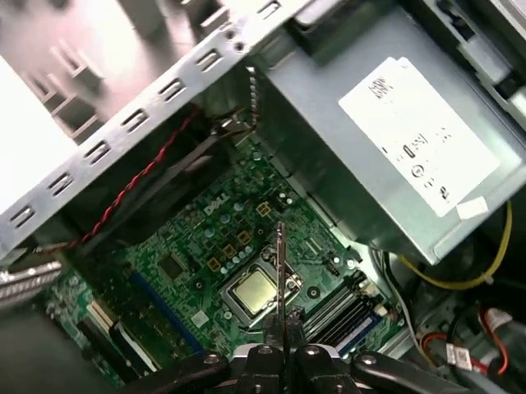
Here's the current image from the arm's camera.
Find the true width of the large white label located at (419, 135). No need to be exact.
4 centimeters.
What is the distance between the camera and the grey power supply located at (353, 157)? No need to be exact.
16 centimeters.
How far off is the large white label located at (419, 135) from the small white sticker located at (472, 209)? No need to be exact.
5 centimeters.
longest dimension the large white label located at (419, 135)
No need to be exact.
8 centimeters.
